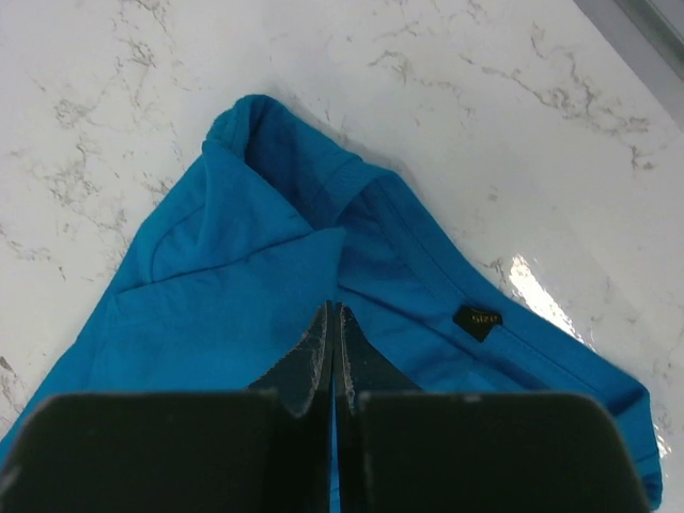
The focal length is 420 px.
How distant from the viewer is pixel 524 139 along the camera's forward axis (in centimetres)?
18.1

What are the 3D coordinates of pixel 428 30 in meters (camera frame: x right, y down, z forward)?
(0.040, -0.104, 0.189)

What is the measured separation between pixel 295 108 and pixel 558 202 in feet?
0.43

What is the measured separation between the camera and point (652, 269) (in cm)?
17.0

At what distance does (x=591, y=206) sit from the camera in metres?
0.17

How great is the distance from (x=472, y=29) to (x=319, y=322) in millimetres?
148

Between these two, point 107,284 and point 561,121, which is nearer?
point 561,121

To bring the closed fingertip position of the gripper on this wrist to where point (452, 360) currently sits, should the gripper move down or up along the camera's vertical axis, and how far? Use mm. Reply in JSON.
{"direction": "down", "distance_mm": 26}

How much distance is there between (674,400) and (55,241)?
1.150 feet

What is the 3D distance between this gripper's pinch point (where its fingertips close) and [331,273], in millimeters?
50

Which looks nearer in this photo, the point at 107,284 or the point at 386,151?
the point at 386,151

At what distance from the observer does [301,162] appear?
0.657 ft

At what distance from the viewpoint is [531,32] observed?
0.578 feet

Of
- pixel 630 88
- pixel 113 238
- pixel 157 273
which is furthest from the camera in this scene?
pixel 113 238

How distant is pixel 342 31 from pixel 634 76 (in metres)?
0.13

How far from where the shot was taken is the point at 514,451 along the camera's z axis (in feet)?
0.10

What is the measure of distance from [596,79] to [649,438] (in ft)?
0.48

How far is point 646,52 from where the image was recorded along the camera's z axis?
0.545ft

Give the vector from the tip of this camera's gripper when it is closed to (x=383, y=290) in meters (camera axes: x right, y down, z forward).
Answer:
(0.022, -0.005, 0.051)

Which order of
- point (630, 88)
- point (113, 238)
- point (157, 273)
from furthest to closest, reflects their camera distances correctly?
1. point (113, 238)
2. point (157, 273)
3. point (630, 88)

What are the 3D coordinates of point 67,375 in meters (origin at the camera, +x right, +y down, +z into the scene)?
(-0.178, 0.077, 0.270)

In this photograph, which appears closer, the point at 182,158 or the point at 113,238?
the point at 182,158

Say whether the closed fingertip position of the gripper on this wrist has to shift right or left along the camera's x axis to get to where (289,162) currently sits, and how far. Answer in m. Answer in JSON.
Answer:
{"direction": "left", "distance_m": 0.023}

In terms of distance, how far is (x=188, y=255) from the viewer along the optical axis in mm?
218

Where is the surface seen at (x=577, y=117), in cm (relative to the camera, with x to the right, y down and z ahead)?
(10.0, -5.9, 17.4)

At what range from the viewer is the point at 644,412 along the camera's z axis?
0.17m

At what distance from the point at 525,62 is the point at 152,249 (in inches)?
8.04
